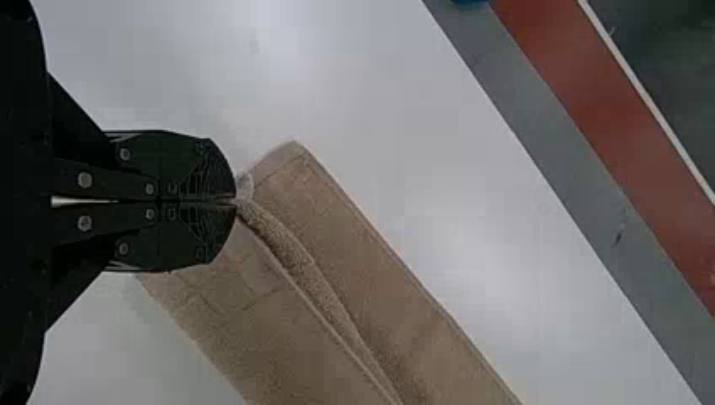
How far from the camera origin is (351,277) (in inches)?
13.73

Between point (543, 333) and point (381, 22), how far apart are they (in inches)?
16.43

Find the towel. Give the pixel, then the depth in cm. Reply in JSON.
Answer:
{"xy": [437, 336], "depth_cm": 37.1}

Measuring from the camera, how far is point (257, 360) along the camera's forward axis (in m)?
0.299

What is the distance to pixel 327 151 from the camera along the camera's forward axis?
0.365 meters

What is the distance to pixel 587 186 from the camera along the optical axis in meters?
1.939

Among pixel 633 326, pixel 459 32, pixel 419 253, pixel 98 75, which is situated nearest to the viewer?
pixel 98 75

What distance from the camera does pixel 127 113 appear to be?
296 millimetres

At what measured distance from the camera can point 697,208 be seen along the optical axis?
2.492 meters

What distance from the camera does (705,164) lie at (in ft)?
8.935

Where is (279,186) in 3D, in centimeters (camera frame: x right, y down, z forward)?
(-7.3, -1.3, 33.9)

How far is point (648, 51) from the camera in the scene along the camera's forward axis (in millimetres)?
2715

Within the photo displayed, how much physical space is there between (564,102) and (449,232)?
201.5 cm

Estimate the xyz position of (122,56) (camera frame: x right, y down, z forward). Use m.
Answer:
(-0.198, -0.122, 0.304)

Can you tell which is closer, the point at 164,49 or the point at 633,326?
the point at 164,49

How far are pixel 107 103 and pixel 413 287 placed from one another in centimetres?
31.8

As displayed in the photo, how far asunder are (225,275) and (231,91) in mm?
167

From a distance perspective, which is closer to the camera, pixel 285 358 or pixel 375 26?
pixel 285 358
